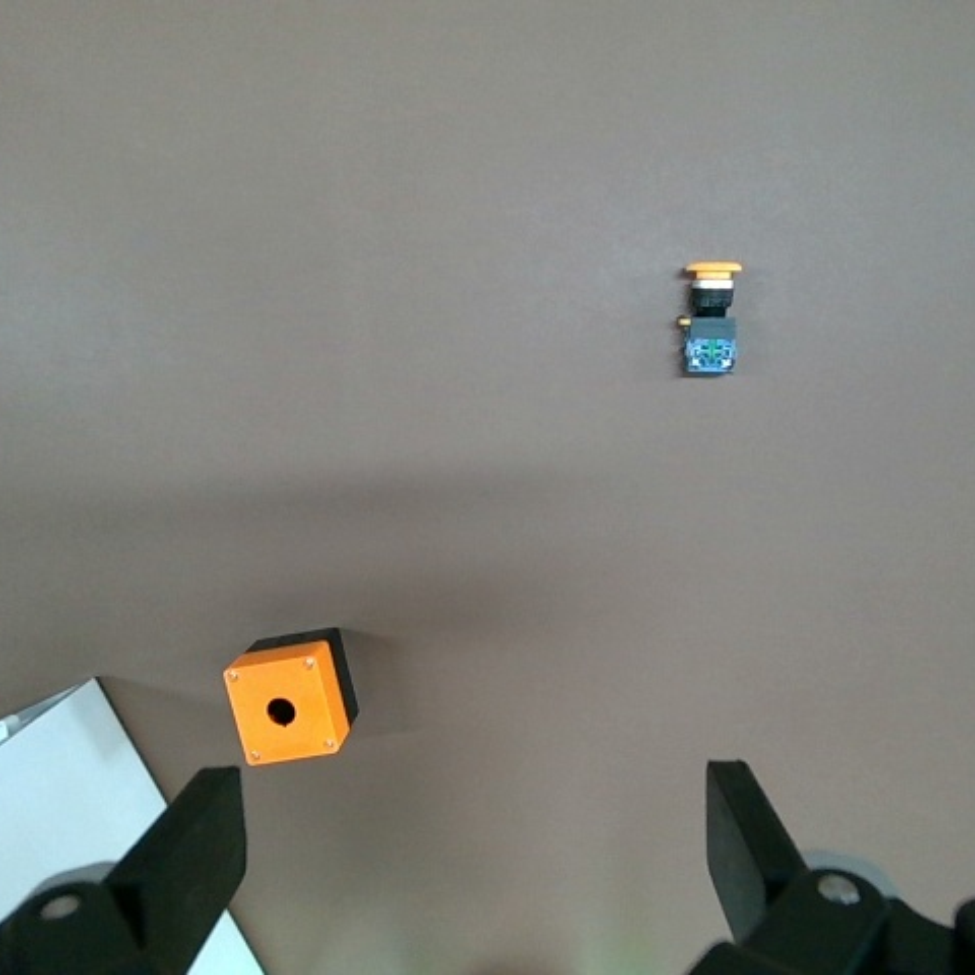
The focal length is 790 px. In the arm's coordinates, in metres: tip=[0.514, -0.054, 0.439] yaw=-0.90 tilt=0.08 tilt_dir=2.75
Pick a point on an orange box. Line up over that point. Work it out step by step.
Orange box: pixel (289, 689)
Where the gripper would land: (549, 478)
Gap right in the image: about -0.187 m
Gap up in the image: about -0.145 m
Image right, in the arm's axes = (cos(yaw), sin(yaw)) = (cos(-0.90), sin(-0.90)) = (0.622, -0.783)
Image up, in the arm's axes = (-sin(yaw), cos(yaw)) = (0.783, 0.622)
Move = gap right * image right + gap up * image up = -0.187 * (0.622, -0.783) + (-0.145) * (0.783, 0.622) = (-0.230, 0.056) m
New position = tip + move = (0.514, -0.054) + (-0.230, 0.056) = (0.284, 0.002) m
Length of the move = sqrt((-0.230)^2 + 0.056^2) = 0.237 m
Lined up already (within 0.02 m)? 0.237 >= 0.02, so no
